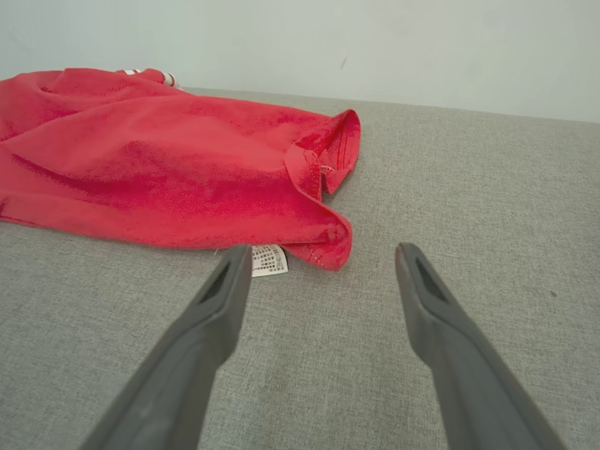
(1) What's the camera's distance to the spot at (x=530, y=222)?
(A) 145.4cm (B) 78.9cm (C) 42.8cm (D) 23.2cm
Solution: D
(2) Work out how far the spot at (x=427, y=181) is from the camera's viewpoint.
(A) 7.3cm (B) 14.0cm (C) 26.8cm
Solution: C
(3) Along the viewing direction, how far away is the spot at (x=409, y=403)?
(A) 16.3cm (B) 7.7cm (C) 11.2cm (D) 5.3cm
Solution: A
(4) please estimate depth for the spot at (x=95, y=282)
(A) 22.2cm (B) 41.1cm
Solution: A
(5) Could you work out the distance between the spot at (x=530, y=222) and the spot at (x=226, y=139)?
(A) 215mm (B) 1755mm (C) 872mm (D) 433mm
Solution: A
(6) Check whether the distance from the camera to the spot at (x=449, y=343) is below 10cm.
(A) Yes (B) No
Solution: A
